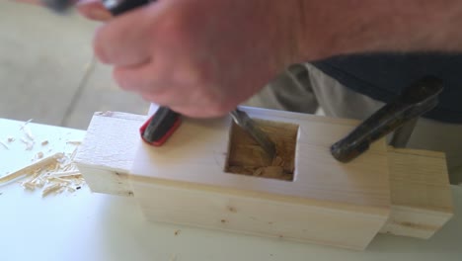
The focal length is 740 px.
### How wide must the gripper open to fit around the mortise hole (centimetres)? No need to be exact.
5 cm

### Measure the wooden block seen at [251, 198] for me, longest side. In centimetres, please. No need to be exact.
28 cm

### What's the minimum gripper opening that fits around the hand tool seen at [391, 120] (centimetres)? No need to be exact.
3 cm

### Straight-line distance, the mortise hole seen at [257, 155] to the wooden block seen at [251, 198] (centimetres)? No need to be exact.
5 cm

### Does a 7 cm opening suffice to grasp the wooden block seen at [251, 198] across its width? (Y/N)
N

